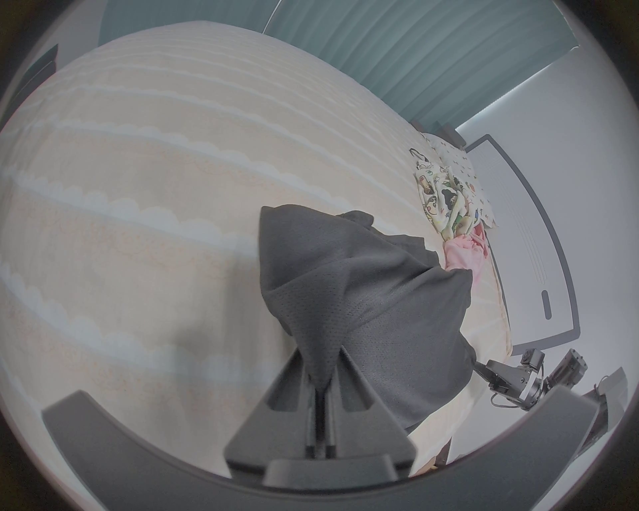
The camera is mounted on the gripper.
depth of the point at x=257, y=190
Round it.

13cm

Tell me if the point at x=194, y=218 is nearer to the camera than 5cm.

No

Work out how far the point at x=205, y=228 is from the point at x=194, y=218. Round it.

1cm

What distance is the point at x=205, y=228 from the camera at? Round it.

10cm

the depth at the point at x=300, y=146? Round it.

18cm

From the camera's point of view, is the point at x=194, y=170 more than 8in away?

No

